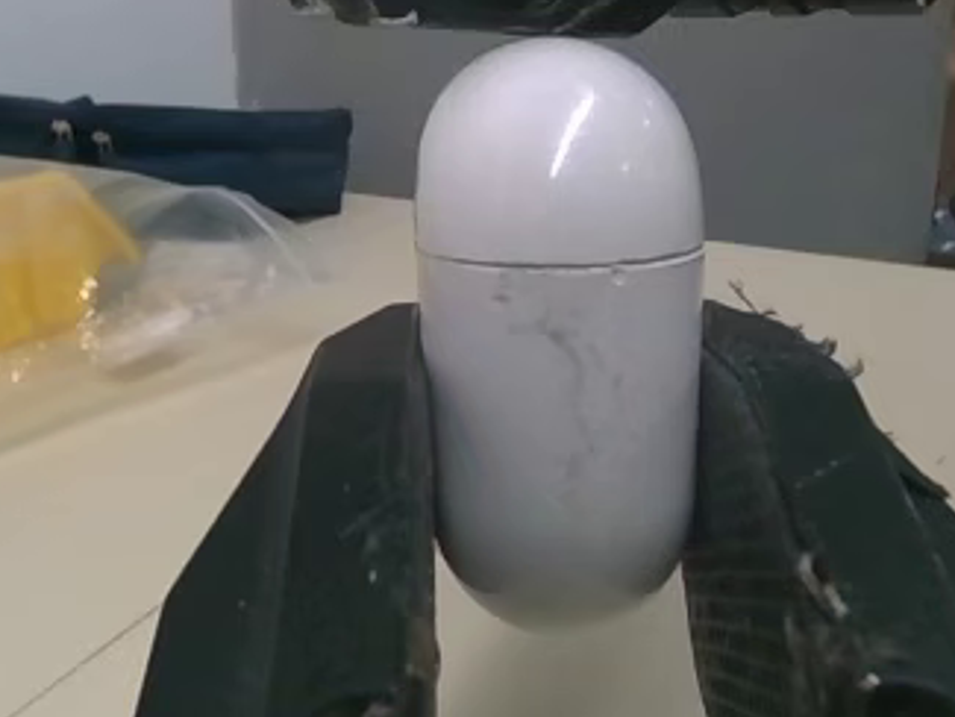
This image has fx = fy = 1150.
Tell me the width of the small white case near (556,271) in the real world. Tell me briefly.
The physical width of the small white case near (556,271) comes out to 2.0cm.

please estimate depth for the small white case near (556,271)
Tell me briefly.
From the viewpoint of this photo, the small white case near (556,271) is 7.5cm away.

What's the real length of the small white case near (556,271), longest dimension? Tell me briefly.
A ruler laid along the small white case near (556,271) would read about 4.2cm.

